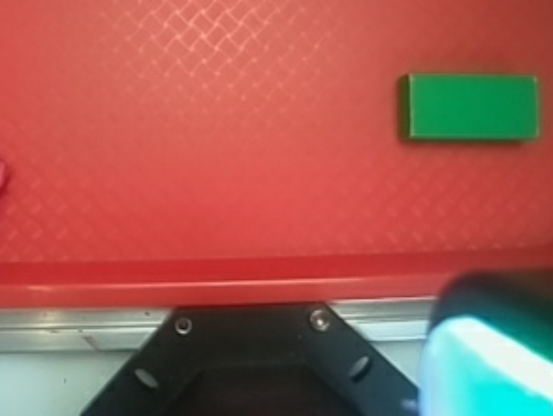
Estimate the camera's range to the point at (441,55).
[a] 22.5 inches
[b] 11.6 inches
b
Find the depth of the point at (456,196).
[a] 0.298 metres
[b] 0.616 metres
a
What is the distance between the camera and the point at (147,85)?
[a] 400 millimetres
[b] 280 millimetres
b
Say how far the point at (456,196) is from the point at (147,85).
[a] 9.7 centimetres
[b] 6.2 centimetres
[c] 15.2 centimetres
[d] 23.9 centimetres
c
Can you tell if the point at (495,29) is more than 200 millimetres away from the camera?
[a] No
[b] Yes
b
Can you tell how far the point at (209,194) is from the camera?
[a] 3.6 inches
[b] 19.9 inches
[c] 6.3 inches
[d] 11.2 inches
d
